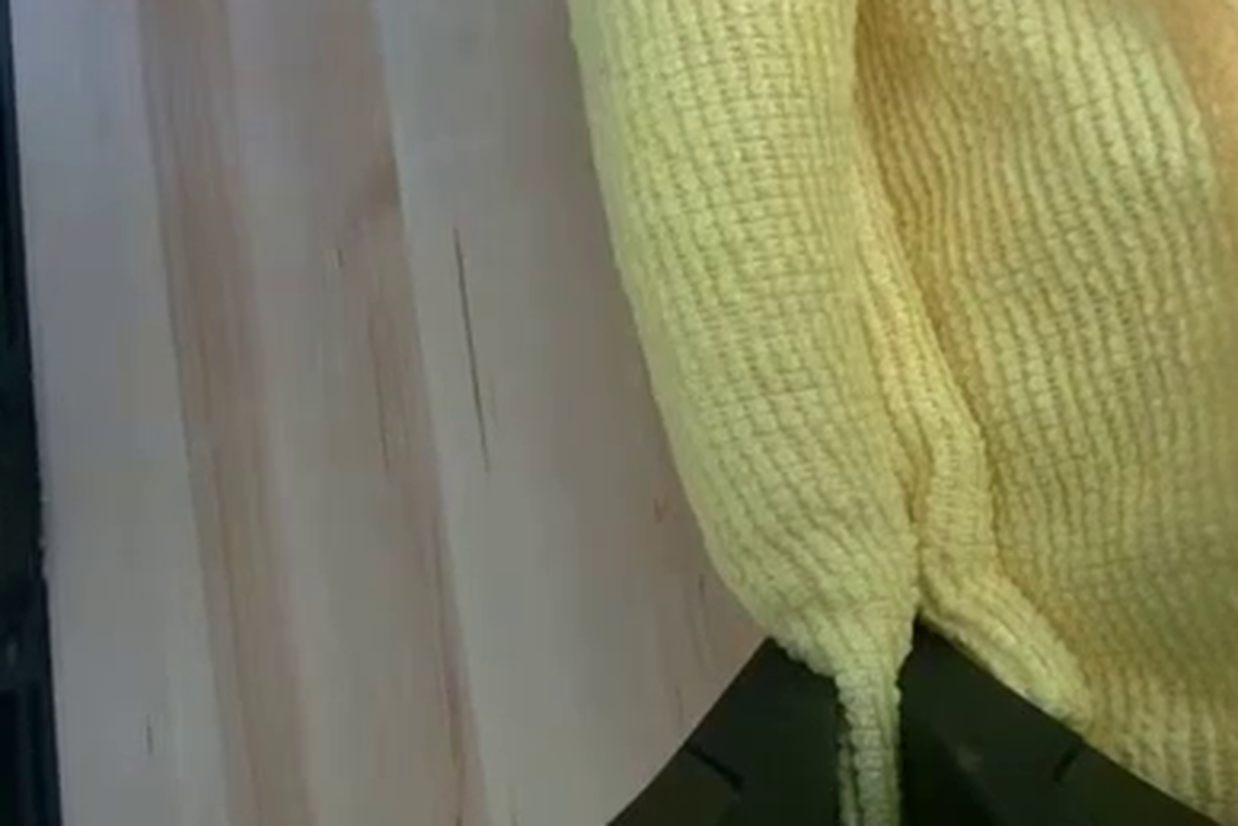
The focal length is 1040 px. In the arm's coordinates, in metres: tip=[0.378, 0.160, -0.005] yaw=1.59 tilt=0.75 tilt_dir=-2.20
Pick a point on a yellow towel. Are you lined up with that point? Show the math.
Yellow towel: pixel (1207, 243)
Spot straight below the gripper: (872, 660)
Offset right in the picture ≈ 0.035 m
Offset up in the picture ≈ 0.038 m
Picture right, in the arm's axes = (cos(yaw), sin(yaw)) = (cos(1.59), sin(1.59)) = (-0.019, 1.000)
Picture up, in the arm's axes = (-sin(yaw), cos(yaw)) = (-1.000, -0.019)
Move = offset right × picture right + offset up × picture up = 0.035 × (-0.019, 1.000) + 0.038 × (-1.000, -0.019) = (-0.039, 0.034) m
Goal = tip + move = (0.378, 0.160) + (-0.039, 0.034) = (0.339, 0.194) m
Length of the move = √((-0.039)² + 0.034²) = 0.052 m
Lined up (within 0.02 m)? 0.052 ≥ 0.02, so no
